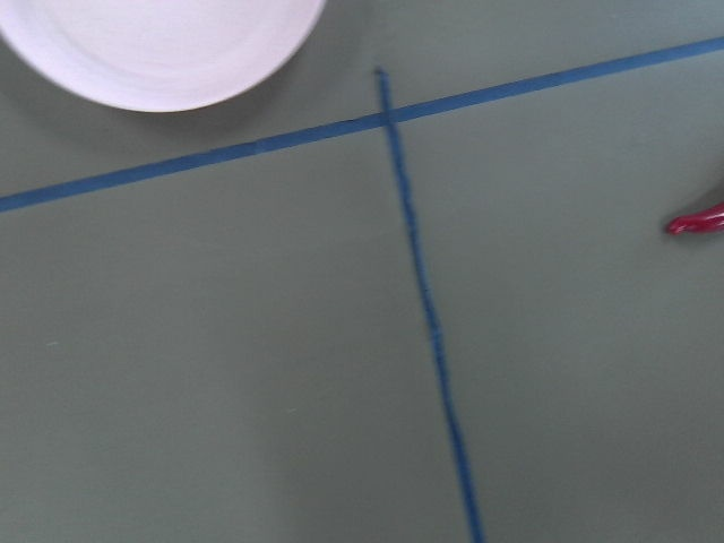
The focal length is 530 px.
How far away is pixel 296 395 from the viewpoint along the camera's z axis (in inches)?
15.06

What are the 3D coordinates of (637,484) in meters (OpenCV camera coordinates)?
(0.226, 0.173, 0.431)

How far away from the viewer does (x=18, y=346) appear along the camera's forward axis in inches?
13.82

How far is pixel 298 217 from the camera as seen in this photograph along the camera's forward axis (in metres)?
0.38

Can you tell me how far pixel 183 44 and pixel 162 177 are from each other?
0.09 m

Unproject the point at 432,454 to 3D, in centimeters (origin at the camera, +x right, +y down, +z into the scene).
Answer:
(5.3, 13.7, 40.1)

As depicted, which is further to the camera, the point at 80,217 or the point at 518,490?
the point at 518,490

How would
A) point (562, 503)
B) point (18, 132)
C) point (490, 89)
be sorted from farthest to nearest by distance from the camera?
point (562, 503) > point (490, 89) > point (18, 132)

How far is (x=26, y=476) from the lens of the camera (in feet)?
1.17

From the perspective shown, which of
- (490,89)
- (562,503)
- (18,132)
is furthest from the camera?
(562,503)

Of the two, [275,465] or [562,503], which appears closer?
[275,465]

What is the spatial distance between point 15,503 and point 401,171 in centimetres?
35.3

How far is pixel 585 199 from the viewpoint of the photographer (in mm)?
410

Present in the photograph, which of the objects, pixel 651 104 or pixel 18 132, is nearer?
pixel 18 132

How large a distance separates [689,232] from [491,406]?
0.22 meters

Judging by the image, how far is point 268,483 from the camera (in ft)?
1.26

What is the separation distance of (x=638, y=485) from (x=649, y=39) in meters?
0.36

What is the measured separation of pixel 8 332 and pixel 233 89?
220 mm

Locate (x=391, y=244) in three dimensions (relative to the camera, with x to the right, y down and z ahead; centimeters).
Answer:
(2.2, -2.2, 38.7)

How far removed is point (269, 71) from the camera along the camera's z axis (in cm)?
35.1

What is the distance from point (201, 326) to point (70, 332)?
3.38 inches

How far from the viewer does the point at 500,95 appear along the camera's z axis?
15.50 inches

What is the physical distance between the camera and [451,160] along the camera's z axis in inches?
15.37
